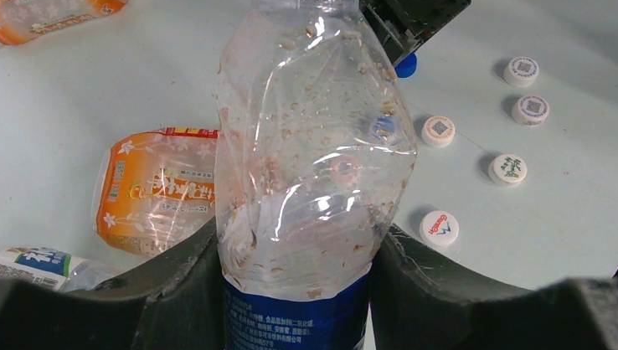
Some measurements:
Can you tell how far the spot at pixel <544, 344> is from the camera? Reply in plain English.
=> Measured from the camera, the spot at pixel <544, 344> is 3.9cm away.
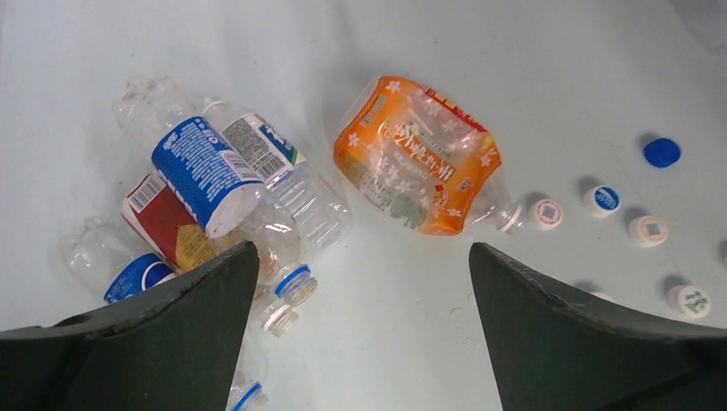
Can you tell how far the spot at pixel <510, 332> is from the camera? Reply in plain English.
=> Measured from the camera, the spot at pixel <510, 332> is 10.5cm away.
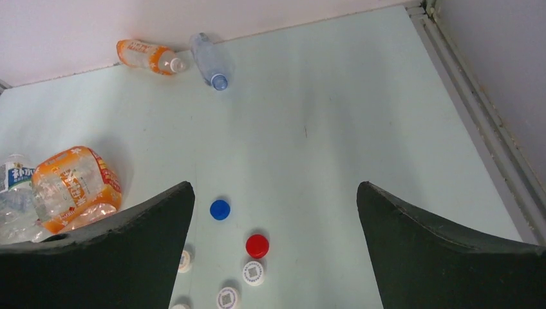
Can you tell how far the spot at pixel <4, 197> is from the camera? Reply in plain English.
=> Measured from the camera, the spot at pixel <4, 197> is 47.0cm away.
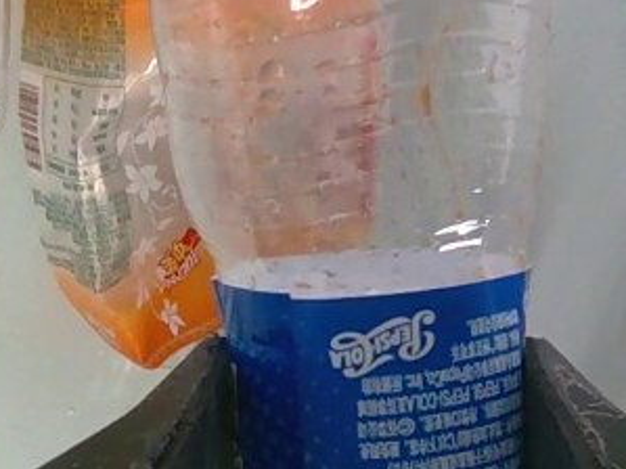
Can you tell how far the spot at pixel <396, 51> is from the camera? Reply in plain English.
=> Measured from the camera, the spot at pixel <396, 51> is 12.8cm away.
